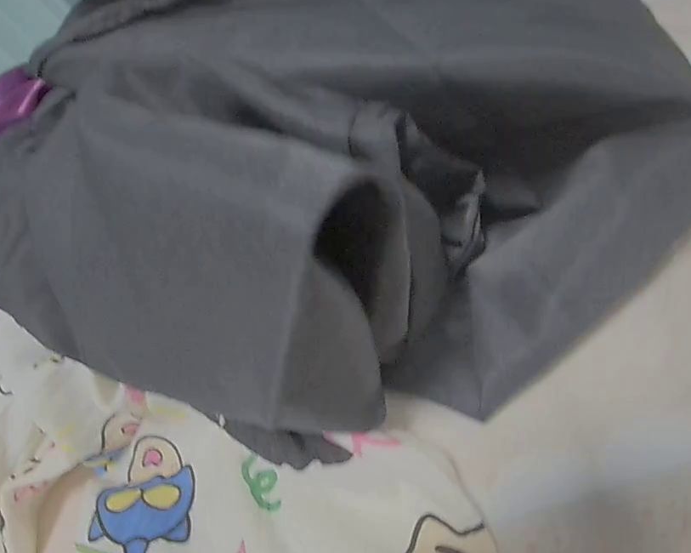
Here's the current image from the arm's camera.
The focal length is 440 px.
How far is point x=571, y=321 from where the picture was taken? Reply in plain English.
The range from the camera to point x=571, y=321 is 11.3 centimetres.
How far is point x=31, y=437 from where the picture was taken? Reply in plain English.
The range from the camera to point x=31, y=437 is 15.2 centimetres.
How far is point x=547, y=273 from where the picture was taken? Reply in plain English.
The range from the camera to point x=547, y=273 is 11.6 centimetres.
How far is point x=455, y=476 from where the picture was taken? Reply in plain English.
The range from the camera to point x=455, y=476 is 10.2 centimetres.
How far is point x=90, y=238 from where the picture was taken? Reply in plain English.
The range from the camera to point x=90, y=238 is 9.4 centimetres.
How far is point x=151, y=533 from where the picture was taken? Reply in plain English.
The range from the camera to point x=151, y=533 is 11.5 centimetres.
